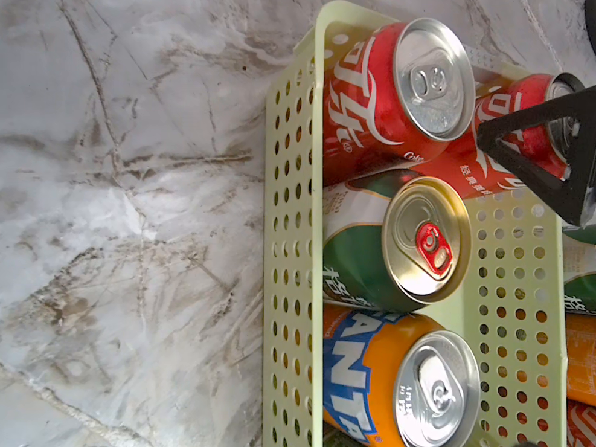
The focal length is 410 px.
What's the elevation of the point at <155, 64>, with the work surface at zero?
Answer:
0.000 m
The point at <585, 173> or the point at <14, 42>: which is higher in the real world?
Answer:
The point at <585, 173>
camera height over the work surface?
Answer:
0.246 m
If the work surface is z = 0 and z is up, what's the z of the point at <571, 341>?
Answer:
0.079 m
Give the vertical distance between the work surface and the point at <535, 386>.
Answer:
0.063 m
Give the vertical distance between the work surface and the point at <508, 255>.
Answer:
0.047 m
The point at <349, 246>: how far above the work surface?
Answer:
0.097 m
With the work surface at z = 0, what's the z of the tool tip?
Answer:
0.162 m
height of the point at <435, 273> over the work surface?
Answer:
0.116 m
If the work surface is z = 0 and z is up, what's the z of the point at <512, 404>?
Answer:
0.046 m
